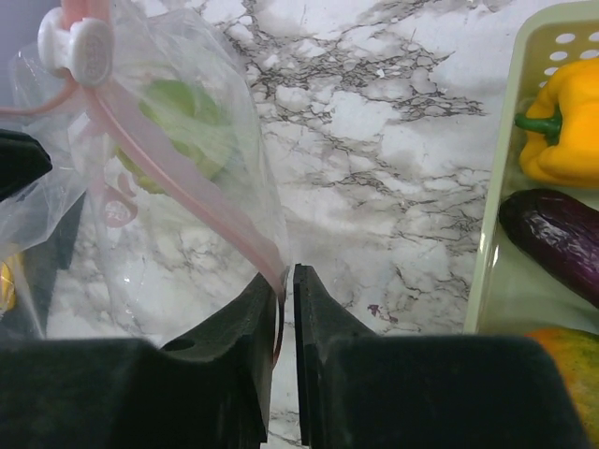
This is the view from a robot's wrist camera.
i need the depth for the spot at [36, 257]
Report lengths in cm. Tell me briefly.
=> Its depth is about 46.6 cm.
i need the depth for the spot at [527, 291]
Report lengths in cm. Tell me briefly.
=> Its depth is about 24.6 cm.
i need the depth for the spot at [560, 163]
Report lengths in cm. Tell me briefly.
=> Its depth is about 19.6 cm.
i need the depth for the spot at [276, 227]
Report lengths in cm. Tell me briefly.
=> Its depth is about 33.1 cm.
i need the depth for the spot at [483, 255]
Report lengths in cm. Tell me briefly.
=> Its depth is about 18.7 cm.
